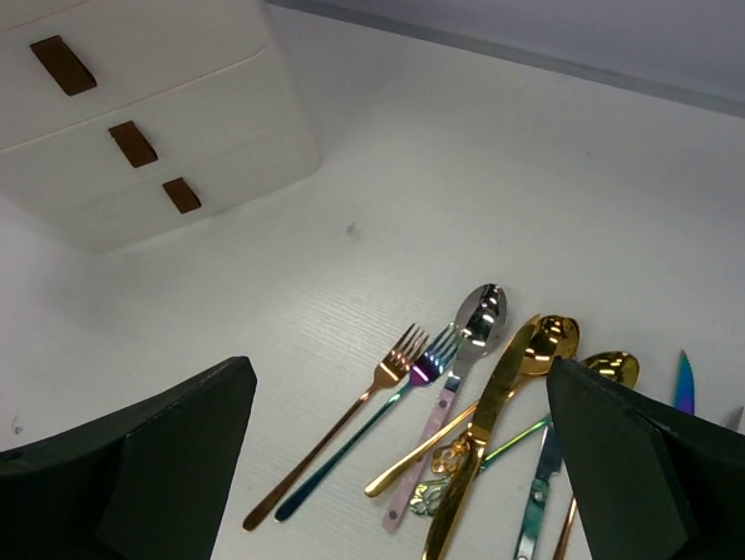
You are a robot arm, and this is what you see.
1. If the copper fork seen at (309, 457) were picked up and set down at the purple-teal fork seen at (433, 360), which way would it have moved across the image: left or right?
right
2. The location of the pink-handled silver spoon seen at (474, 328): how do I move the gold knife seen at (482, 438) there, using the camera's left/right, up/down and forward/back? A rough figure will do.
0.00 m to the left, 0.08 m up, 0.03 m forward
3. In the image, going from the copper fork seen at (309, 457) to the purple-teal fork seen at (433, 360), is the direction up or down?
up
